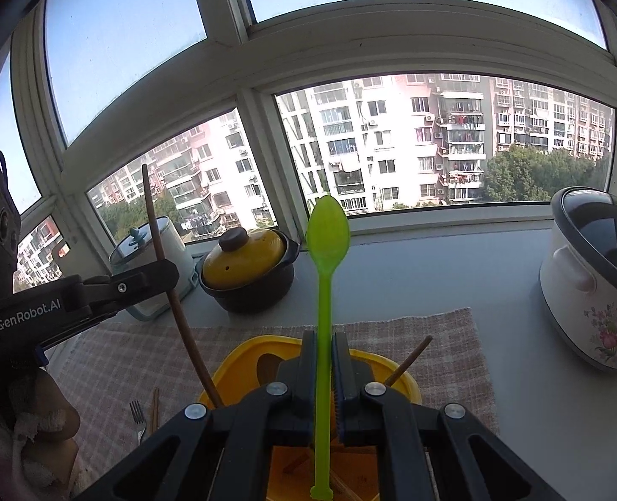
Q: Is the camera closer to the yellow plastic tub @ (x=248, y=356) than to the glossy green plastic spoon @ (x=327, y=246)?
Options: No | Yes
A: No
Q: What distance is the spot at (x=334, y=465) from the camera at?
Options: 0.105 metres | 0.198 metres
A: 0.198 metres
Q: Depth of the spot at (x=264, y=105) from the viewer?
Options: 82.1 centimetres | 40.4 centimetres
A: 40.4 centimetres
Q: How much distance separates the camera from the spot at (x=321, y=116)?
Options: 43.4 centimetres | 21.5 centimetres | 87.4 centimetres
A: 43.4 centimetres
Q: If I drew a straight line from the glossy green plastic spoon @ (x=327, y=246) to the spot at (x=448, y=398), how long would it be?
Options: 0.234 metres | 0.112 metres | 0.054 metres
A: 0.234 metres
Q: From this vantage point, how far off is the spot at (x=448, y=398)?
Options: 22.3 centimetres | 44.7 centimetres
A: 22.3 centimetres
